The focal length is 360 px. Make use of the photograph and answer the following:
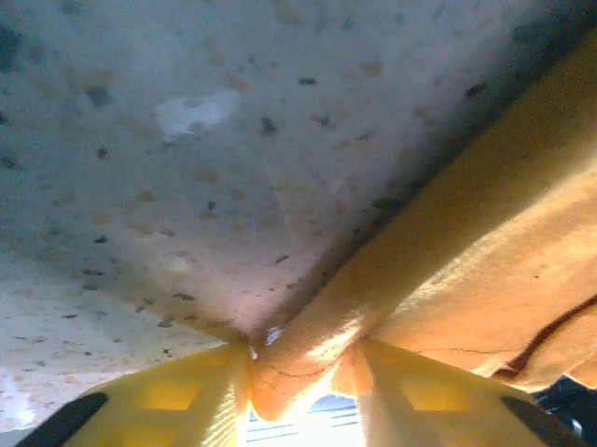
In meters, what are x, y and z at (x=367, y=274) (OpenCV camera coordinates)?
(0.012, 0.009, 0.062)

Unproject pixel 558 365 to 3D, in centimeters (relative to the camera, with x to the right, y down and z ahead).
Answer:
(9.2, 5.1, 12.7)

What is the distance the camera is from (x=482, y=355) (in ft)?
0.366

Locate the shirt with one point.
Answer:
(466, 242)

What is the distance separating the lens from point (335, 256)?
0.213 feet

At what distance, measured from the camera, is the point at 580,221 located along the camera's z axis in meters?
0.066

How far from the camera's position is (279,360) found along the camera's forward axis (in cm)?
8.1

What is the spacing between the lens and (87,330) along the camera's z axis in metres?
0.066

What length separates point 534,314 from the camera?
98 mm

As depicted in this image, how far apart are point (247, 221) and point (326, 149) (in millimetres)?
16

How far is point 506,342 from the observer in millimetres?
108

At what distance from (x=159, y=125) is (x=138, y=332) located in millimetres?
50

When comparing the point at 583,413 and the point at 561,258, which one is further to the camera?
the point at 583,413

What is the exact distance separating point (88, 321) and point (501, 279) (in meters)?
0.082

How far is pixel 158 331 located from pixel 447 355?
80mm

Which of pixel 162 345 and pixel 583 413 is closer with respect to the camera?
pixel 162 345

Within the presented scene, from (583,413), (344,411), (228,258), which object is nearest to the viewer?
(228,258)

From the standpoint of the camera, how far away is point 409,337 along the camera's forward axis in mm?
89
